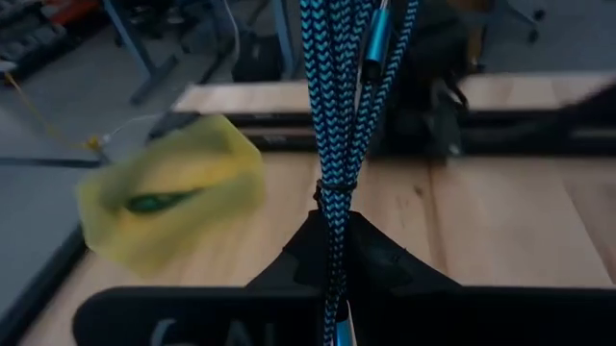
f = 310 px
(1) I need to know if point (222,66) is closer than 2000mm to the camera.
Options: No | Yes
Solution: No
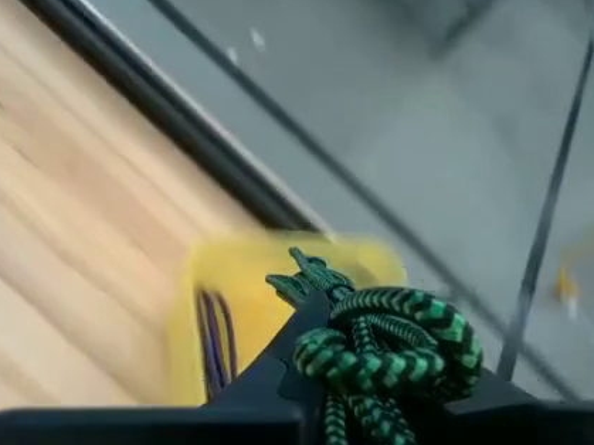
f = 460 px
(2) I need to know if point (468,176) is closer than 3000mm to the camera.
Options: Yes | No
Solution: Yes
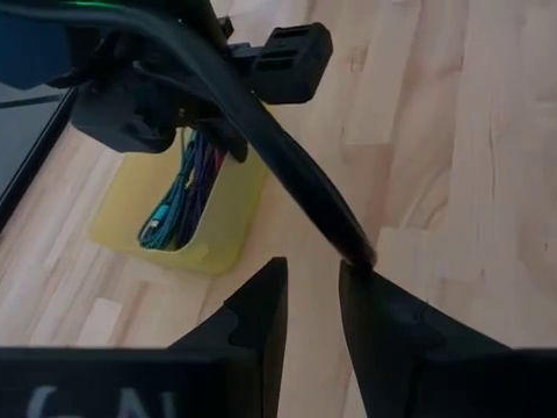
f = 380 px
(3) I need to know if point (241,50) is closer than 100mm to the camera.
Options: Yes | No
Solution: No
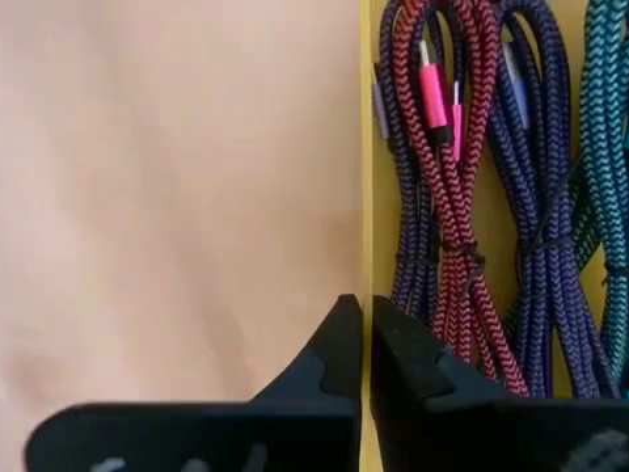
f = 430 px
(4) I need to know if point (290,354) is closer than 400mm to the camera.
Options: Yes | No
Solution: Yes
